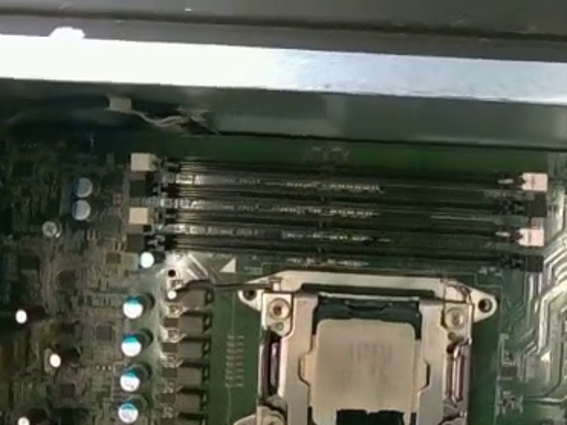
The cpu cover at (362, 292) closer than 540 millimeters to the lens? Yes.
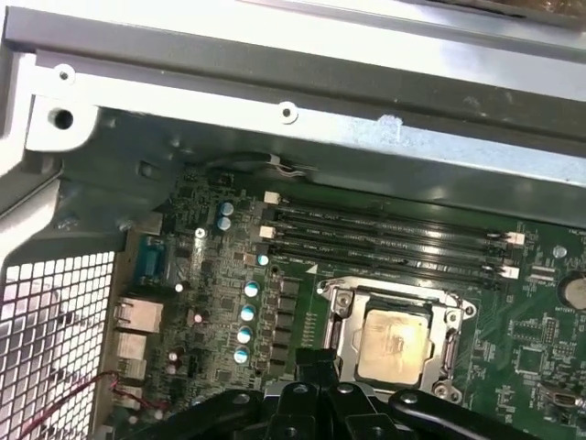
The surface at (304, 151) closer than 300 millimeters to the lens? Yes.
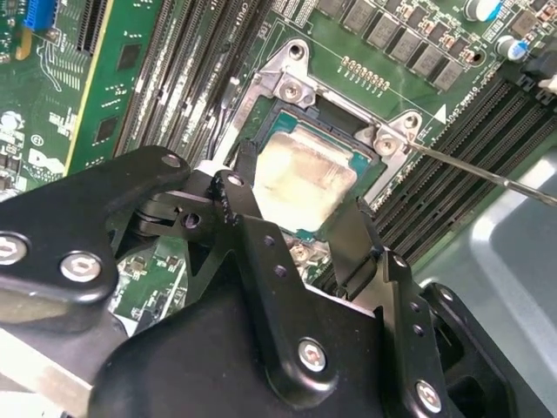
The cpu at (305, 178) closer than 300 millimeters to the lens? Yes.
